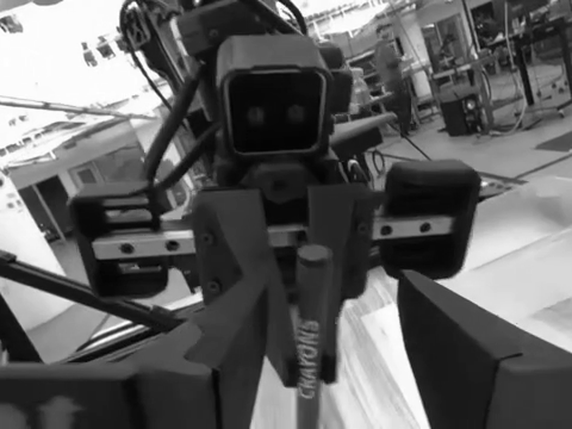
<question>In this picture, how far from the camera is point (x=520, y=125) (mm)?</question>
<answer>4112</answer>
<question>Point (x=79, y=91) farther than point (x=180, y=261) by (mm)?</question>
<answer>3672</answer>
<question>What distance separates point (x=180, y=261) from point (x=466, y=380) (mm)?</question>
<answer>144</answer>
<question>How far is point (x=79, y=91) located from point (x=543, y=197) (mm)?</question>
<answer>4330</answer>
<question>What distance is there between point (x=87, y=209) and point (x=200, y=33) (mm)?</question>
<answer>112</answer>
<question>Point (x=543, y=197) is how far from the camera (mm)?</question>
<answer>434</answer>
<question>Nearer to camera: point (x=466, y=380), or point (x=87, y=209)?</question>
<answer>point (x=466, y=380)</answer>
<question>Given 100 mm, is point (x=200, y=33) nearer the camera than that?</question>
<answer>no</answer>
